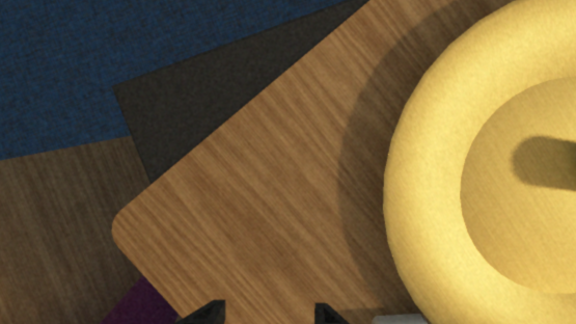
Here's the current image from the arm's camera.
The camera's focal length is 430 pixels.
the spot at [373, 197] to the spot at [173, 58] straight line (cm):
89
true distance the plate near [518, 173] to the spot at [274, 130] (cm):
15
the spot at [306, 51] depth value (cm):
25
the spot at [338, 128] depth estimate (cm):
26
the plate near [518, 173] depth from viewpoint (cm):
25
the spot at [398, 321] z-depth (cm):
26
the spot at [373, 197] depth (cm):
26
